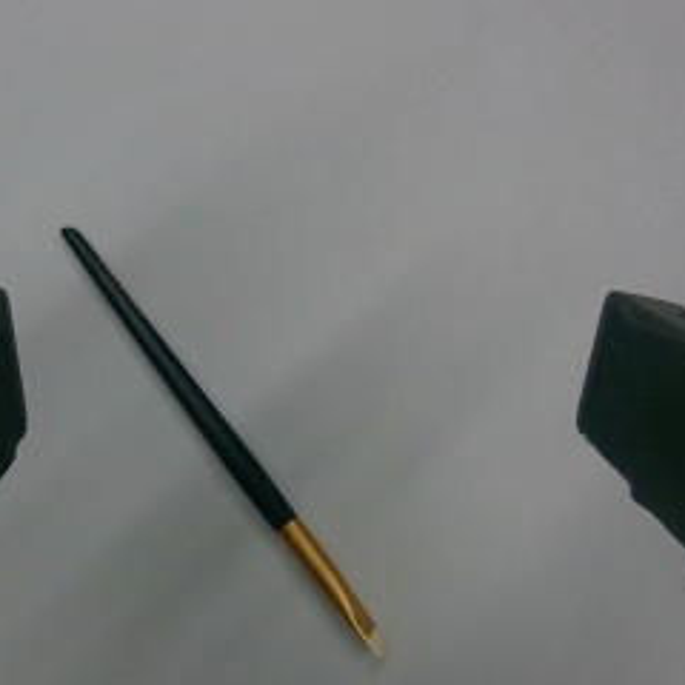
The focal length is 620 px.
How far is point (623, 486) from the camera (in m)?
0.178
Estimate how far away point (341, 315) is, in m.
0.189
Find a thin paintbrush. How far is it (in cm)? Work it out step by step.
Position in the image: (218, 435)
Edges: (64, 229), (381, 651)
Apparent span = sqrt((381 - 64)^2 + (651 - 229)^2) = 528 px
Real span: about 15.1 cm
Depth = focal length * real span / apparent span = 620 * 15.1 / 528 = 17.7 cm
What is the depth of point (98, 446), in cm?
17.6
